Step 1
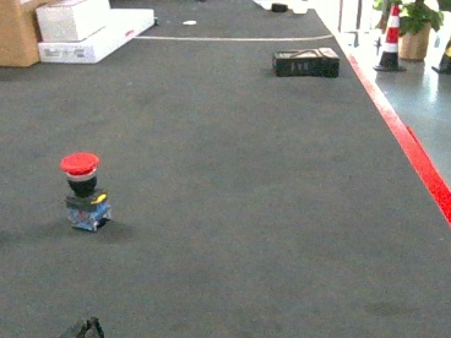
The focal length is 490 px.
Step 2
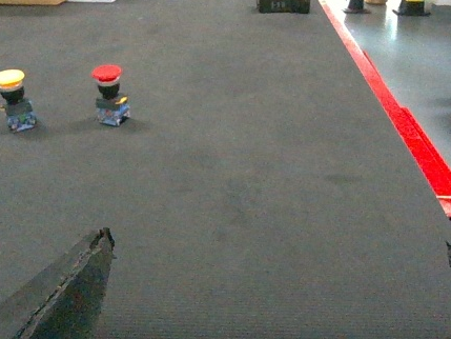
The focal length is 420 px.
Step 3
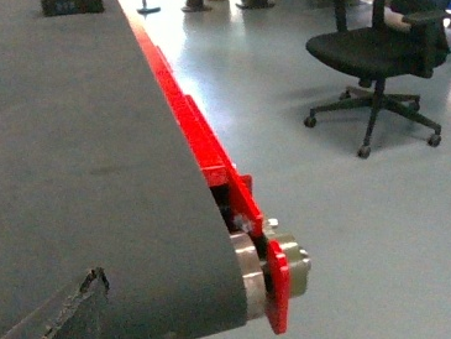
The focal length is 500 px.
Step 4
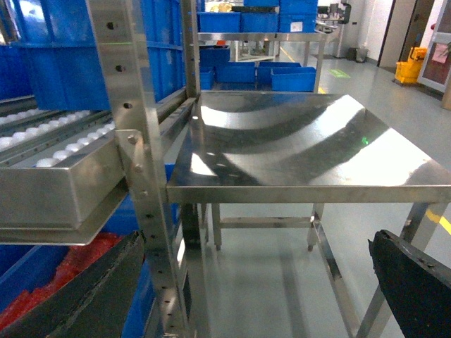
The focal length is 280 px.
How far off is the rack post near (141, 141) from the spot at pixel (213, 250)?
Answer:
~1193mm.
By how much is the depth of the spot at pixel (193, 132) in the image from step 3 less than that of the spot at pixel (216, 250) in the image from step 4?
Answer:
835mm.
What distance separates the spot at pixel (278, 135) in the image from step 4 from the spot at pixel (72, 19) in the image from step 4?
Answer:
~555mm.
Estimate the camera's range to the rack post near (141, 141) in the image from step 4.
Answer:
~402mm.
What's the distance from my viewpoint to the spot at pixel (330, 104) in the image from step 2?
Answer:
~664mm.
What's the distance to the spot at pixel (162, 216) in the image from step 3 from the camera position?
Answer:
~496mm.
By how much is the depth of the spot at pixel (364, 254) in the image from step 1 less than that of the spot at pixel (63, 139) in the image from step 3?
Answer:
153mm.
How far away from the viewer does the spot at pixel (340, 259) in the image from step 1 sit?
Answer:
~490mm.
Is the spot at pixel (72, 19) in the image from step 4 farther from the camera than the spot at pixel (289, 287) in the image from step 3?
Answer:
Yes.
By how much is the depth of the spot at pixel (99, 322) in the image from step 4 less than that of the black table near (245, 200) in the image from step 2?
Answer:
389mm.
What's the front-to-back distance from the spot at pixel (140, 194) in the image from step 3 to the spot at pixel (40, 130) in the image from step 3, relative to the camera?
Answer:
~143mm.
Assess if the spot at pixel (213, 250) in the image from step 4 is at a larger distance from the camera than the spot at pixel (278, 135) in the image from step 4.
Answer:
Yes.
